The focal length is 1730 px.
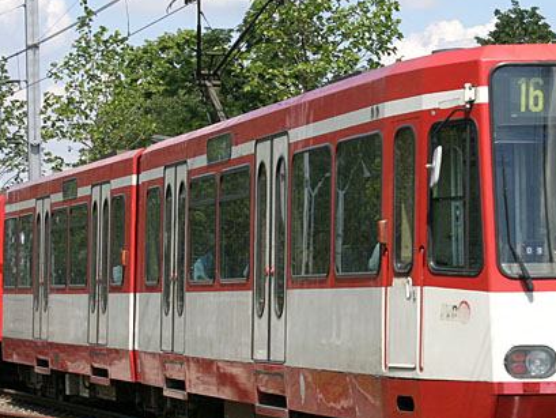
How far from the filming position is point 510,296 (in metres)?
11.7

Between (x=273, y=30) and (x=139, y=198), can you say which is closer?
(x=139, y=198)

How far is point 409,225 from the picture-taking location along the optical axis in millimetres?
12589

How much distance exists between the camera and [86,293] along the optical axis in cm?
2317

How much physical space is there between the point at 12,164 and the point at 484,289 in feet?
136

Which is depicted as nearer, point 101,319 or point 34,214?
point 101,319

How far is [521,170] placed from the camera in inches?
467

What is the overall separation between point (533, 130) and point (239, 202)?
17.3ft

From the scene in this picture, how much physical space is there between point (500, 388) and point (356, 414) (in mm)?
2139

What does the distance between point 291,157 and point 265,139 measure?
0.82 metres

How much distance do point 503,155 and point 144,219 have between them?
30.8 ft

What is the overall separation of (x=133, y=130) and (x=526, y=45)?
30.2m

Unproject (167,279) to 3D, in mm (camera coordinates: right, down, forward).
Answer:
(-1229, 791, 19413)

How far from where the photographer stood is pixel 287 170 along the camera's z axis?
15398 millimetres

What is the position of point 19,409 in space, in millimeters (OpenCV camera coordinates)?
(-3976, 3083, 26871)

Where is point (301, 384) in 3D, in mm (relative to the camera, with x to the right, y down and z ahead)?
(199, 1512, 14884)

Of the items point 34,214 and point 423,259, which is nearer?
point 423,259

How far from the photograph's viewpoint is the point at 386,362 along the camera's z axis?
12.9 meters

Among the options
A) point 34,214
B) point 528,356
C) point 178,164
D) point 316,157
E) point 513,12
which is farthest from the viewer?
point 513,12

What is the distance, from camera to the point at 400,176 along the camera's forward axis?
12.8 m

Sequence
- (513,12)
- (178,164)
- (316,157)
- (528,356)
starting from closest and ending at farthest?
(528,356)
(316,157)
(178,164)
(513,12)

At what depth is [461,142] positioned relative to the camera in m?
12.1

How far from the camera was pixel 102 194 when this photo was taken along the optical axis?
2273cm
